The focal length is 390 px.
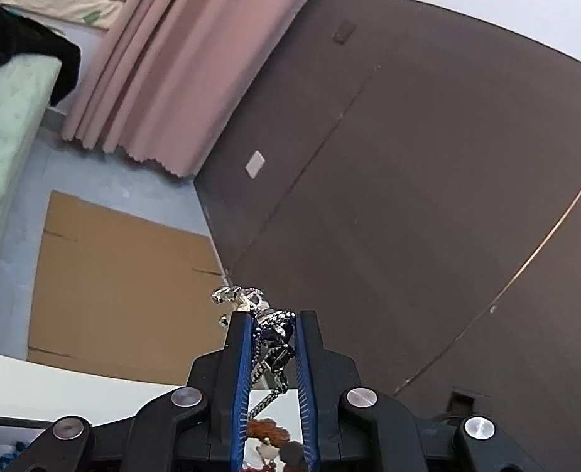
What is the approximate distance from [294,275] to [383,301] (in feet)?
1.117

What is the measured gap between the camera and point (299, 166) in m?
1.292

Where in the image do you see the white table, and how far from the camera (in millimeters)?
[29, 383], 293 millimeters

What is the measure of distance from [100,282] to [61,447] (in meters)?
1.115

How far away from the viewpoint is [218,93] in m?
1.564

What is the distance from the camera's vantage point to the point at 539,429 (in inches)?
21.40

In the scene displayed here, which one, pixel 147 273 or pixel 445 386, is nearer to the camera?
pixel 445 386

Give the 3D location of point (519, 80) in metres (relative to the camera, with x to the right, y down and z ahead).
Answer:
(0.546, -0.361, 0.745)

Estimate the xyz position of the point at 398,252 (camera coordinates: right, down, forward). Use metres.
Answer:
(0.262, 0.041, 0.913)

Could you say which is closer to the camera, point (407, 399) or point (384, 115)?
point (407, 399)

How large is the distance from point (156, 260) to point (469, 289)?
3.269 ft

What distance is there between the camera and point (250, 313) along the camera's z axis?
114 millimetres

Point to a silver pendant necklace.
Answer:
(262, 320)

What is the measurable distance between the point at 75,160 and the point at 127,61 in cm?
46.7

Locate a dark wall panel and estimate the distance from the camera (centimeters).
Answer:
(456,194), 82.6 centimeters

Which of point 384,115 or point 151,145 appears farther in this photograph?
point 151,145

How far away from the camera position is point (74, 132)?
1.399 m

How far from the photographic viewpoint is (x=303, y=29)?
150.3 centimetres

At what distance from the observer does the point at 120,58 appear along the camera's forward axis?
1.295 m

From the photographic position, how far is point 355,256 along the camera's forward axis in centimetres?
101.1
